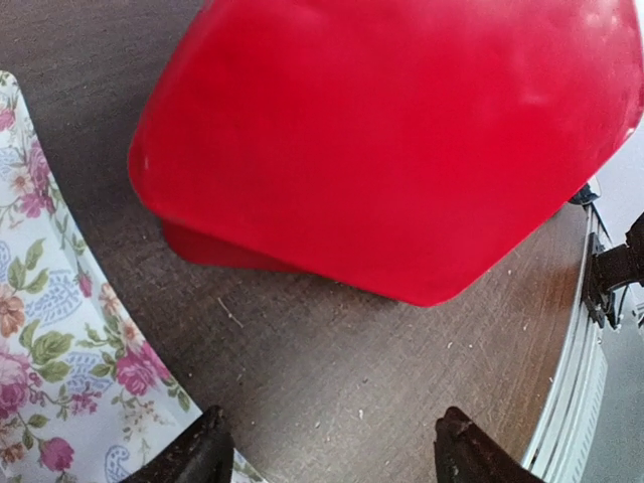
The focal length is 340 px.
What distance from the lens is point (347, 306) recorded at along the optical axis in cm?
19.0

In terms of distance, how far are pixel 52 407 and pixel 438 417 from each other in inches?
8.32

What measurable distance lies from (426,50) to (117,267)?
0.151 metres

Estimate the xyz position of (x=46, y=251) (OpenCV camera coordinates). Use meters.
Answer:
(-0.129, 0.000, 0.117)

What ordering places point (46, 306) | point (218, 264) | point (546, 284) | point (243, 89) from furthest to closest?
point (546, 284) > point (218, 264) > point (46, 306) > point (243, 89)

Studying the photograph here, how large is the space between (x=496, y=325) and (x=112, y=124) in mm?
310

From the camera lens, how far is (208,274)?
157mm

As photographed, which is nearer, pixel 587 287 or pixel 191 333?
pixel 191 333

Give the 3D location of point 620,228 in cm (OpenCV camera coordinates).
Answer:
(62.0, -4.6, 53.7)

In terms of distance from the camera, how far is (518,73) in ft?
0.284

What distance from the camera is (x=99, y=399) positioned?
10.8cm

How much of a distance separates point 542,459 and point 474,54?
0.325 metres

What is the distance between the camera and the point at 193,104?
8.3 cm

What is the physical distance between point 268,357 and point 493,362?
180mm

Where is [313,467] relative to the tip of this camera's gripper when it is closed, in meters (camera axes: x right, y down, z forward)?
(-0.009, 0.055, 0.052)

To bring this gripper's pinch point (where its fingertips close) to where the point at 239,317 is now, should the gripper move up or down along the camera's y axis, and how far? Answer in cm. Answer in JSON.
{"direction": "up", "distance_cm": 2.1}

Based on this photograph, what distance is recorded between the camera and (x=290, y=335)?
6.57 inches

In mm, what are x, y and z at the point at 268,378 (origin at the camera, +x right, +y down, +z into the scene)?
(-30, 62, 153)

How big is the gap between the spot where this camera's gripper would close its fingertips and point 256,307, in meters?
0.084

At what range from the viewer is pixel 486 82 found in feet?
0.289

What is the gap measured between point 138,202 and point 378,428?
0.176 m

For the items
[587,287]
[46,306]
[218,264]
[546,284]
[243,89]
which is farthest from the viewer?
[587,287]

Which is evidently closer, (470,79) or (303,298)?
(470,79)

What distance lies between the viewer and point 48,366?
0.101m

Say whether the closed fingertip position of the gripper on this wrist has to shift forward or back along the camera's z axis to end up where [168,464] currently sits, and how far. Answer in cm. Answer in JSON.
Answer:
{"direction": "back", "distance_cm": 3.4}

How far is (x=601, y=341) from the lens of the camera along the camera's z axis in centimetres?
36.1

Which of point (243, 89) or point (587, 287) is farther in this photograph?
point (587, 287)
